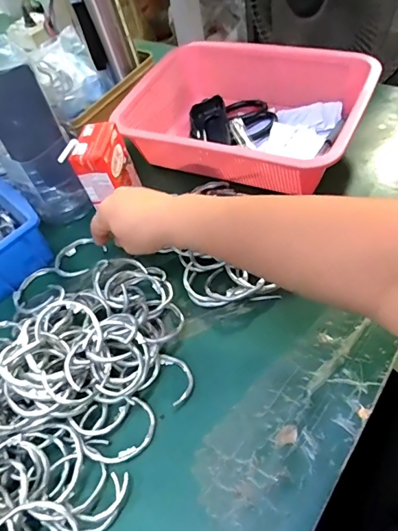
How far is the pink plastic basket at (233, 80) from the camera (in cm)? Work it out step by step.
Endpoints: (123, 99), (356, 128)
Physical size ≈ 31.3 cm
Apparent size = √((356 - 123)² + (128 - 99)²) = 235 px
Focal length ≈ 420 px
Distance from the camera = focal length × physical size / apparent size = 420 × 31.3 / 235 = 55.9 cm
